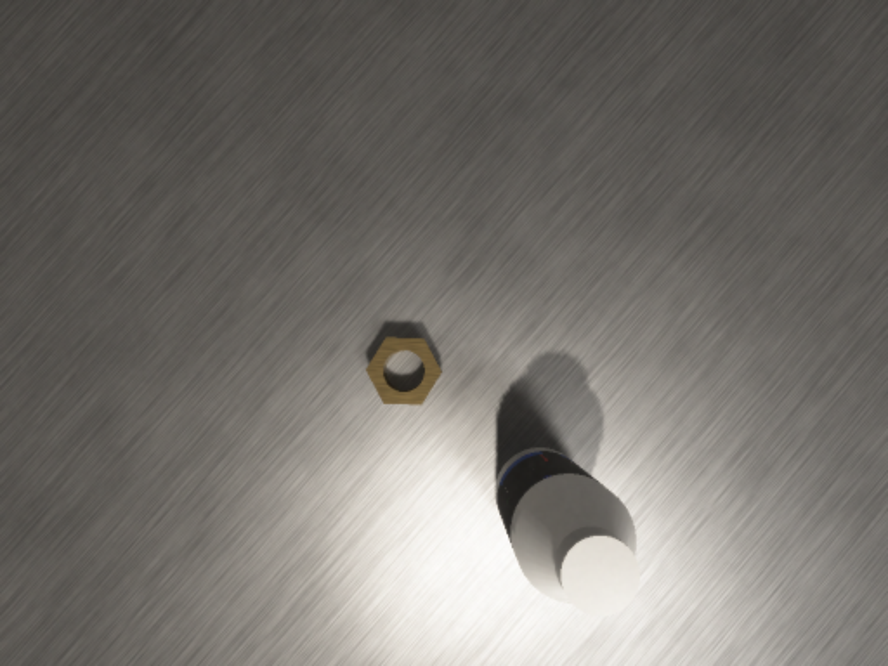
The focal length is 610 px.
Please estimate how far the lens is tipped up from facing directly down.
about 2°
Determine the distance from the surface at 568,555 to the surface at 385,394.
about 15.5 cm
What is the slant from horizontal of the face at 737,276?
about 0°
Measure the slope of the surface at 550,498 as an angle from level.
about 63°
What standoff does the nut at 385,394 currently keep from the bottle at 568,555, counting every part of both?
about 6.3 cm
